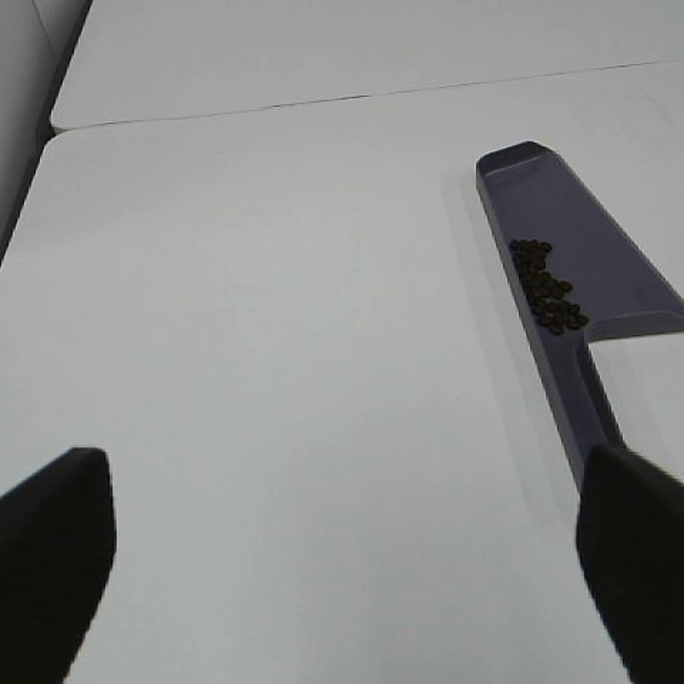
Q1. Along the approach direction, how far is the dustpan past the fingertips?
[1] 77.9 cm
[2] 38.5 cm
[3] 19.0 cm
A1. 2

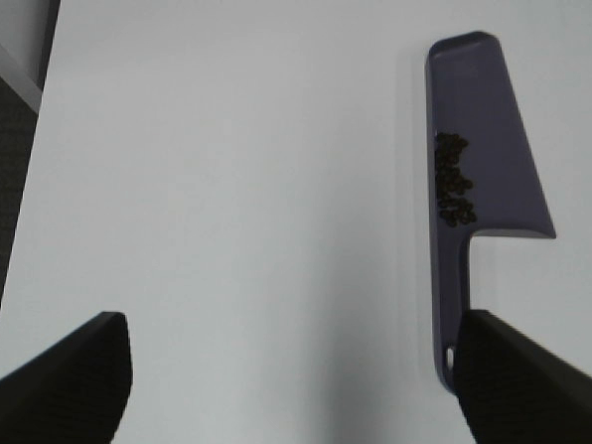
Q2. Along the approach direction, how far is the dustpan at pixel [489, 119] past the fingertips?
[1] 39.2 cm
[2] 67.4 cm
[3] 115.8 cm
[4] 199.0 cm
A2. 1

